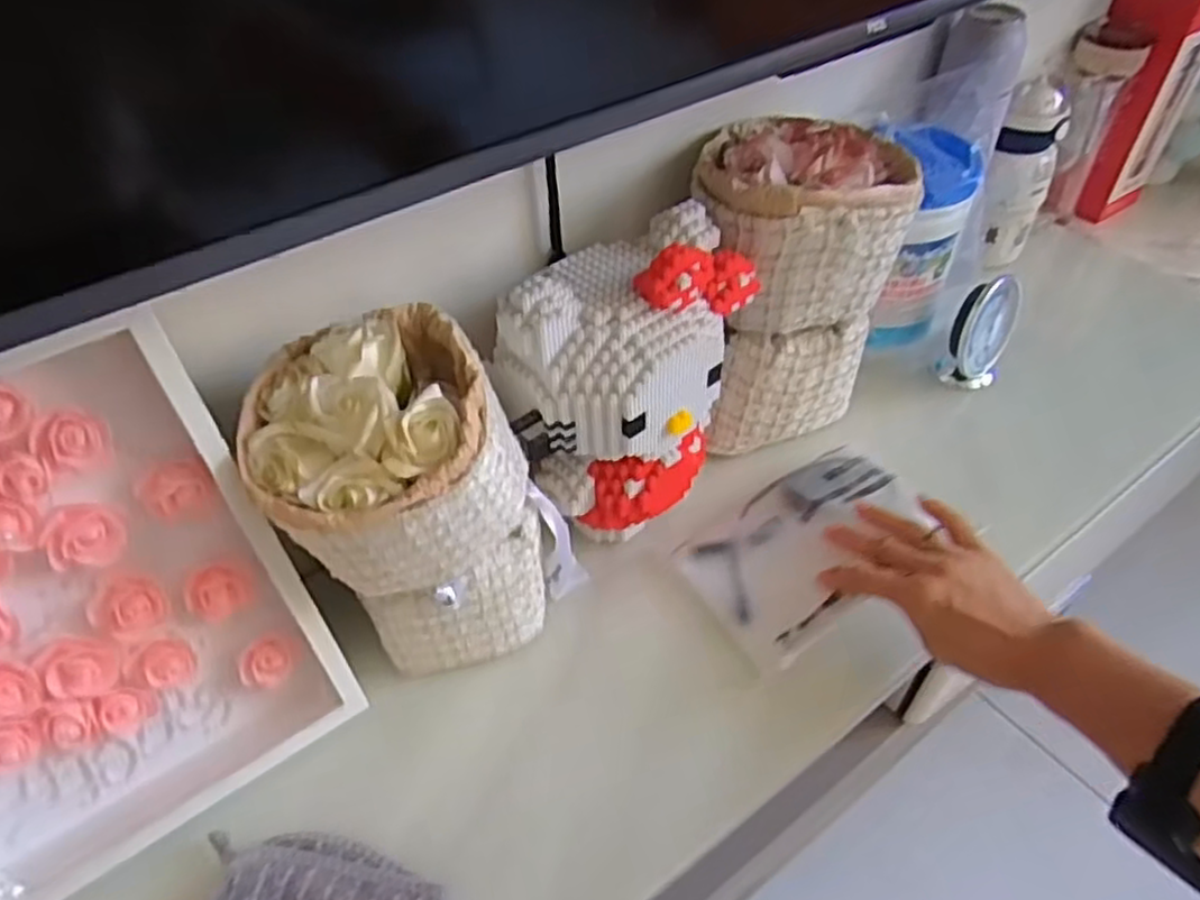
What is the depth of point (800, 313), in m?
0.544
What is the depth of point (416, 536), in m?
0.427
